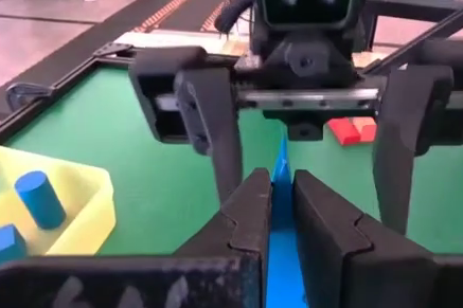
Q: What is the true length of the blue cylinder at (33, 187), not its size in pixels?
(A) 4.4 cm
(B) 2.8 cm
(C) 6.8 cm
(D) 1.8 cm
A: C
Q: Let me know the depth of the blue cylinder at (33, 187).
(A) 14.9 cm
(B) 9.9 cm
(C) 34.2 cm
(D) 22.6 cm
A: C
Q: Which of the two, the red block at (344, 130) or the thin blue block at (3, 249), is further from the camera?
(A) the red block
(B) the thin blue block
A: A
